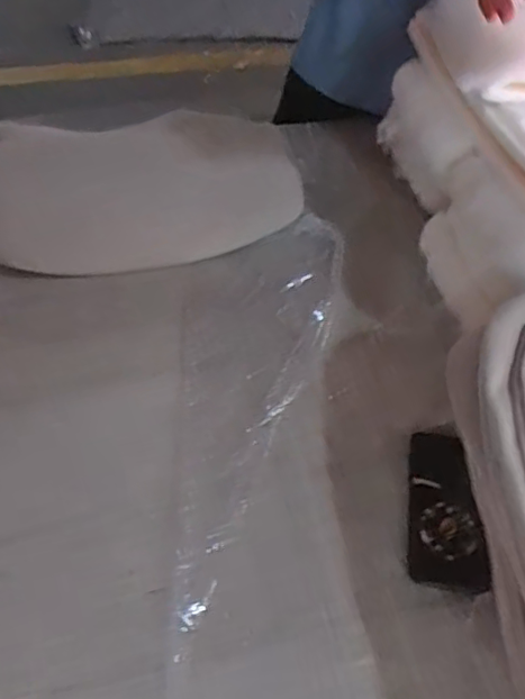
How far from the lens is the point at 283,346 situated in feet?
2.605

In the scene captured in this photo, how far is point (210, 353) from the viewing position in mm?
770

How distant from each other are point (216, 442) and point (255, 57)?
2.103 metres

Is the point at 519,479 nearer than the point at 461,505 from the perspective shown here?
Yes

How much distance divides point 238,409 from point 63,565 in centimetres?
23.7

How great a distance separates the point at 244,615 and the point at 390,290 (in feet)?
1.458

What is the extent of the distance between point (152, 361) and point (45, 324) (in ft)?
0.471

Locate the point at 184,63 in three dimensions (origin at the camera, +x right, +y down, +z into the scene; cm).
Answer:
(-29.5, -108.9, 243.1)

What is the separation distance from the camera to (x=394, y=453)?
0.735m

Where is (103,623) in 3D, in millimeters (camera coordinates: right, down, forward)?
(-147, 254, 618)

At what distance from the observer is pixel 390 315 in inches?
33.24

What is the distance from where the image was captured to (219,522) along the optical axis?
2.183 ft

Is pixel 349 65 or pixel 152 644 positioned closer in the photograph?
pixel 152 644

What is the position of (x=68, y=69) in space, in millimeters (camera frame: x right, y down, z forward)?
(-684, -986, 2247)

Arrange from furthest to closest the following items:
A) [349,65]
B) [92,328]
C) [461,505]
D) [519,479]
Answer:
[349,65], [92,328], [461,505], [519,479]

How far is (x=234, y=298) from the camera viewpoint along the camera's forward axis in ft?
2.723

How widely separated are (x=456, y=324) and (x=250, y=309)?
25.6 centimetres

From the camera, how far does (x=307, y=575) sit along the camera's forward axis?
2.125 ft

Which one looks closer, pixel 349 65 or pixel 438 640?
pixel 438 640

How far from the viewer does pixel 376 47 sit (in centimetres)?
100.3

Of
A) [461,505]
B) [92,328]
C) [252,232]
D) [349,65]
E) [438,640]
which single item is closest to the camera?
[438,640]

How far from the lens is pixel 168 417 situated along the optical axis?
726 mm

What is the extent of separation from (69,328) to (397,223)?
0.471m
